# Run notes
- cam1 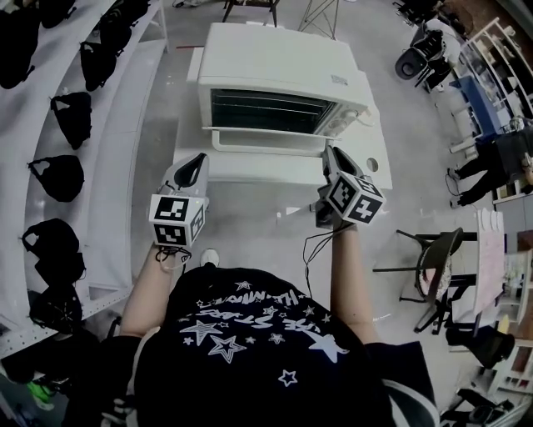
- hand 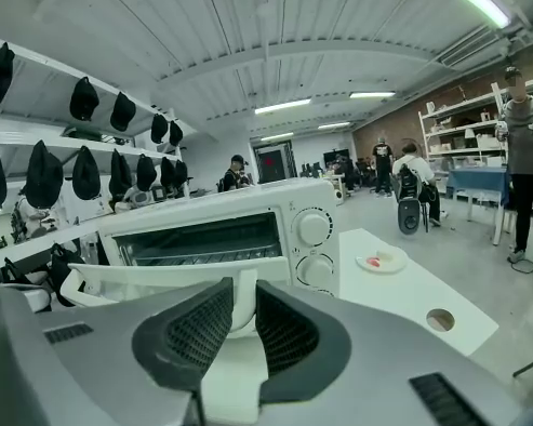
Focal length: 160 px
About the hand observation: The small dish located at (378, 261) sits 43 cm from the camera.
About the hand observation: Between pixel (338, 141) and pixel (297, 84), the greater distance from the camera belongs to pixel (338, 141).
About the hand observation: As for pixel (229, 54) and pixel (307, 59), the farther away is pixel (307, 59).
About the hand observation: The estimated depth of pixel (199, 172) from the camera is 435 cm.
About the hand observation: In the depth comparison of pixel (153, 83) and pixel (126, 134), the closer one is pixel (126, 134).
